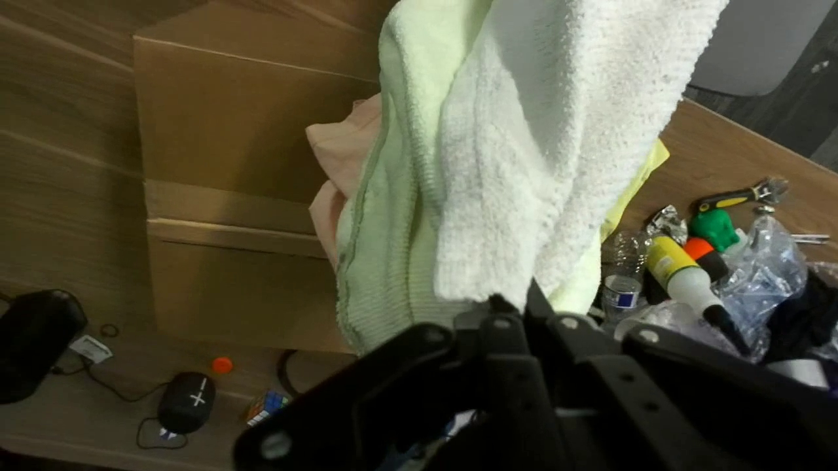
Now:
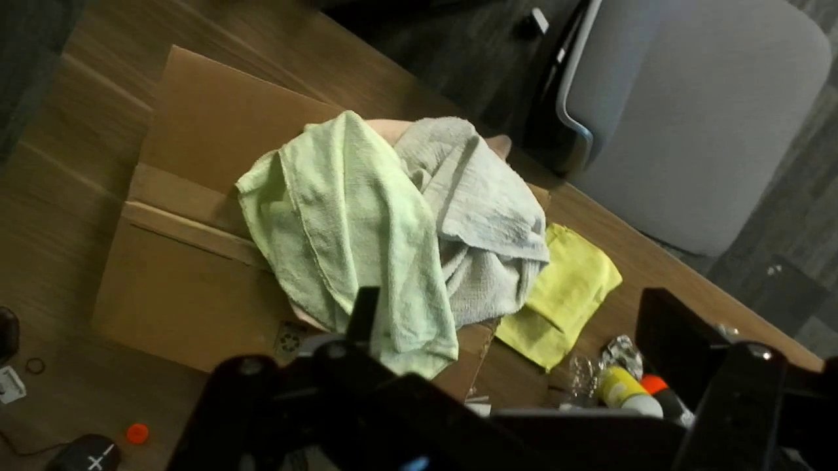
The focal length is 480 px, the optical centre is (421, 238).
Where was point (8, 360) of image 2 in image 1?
[83, 330]
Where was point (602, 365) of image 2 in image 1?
[648, 241]
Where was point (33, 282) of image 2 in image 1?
[73, 262]
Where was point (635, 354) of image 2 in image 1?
[680, 222]
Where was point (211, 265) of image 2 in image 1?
[256, 262]
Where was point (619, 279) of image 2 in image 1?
[666, 154]
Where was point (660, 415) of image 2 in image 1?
[709, 286]
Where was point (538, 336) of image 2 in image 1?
hidden
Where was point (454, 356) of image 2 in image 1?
hidden
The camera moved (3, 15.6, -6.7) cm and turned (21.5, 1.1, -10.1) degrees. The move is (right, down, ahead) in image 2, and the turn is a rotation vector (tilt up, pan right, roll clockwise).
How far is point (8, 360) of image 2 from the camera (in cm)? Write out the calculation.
In image 1: (83, 330)
Lens distortion: small
With the camera's turn undone = (83, 330) rotated by (-21.5, -1.1, 10.1) degrees = (-7, 467)
Disparity in y = 467 - 360 = 107 px
Pixels from centre = 467 - 238 = 229 px
Depth = (focal length * move down - pixels from centre * move ahead) / disparity = (480 * 15.6 - 229 * (-6.7)) / 107 = (7488 - (-1534.3)) / 107 = 9022.3 / 107 = 84.3 cm
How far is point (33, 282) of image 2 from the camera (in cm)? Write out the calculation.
In image 1: (73, 262)
Lens distortion: small
With the camera's turn undone = (73, 262) rotated by (-21.5, -1.1, 10.1) degrees = (18, 385)
Disparity in y = 385 - 282 = 103 px
Pixels from centre = 385 - 238 = 147 px
Depth = (focal length * move down - pixels from centre * move ahead) / disparity = (480 * 15.6 - 147 * (-6.7)) / 103 = (7488 - (-984.9)) / 103 = 8472.9 / 103 = 82.3 cm
